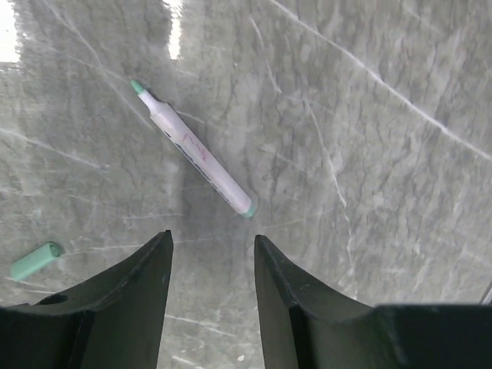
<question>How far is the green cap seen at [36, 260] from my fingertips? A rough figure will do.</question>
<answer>13 cm</answer>
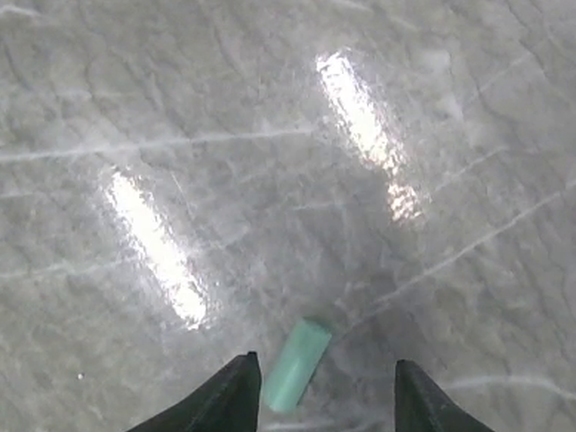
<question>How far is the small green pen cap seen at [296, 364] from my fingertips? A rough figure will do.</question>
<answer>4 cm</answer>
